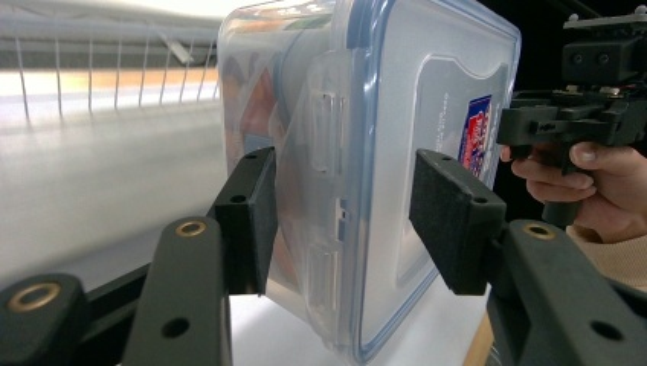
The depth of pixel (264,16) is 13 cm.
Weighing pixel (388,246) against pixel (203,86) for camera distance, the nearer is pixel (388,246).
The actual distance between pixel (632,191) and pixel (583,217) is close to 4 cm.
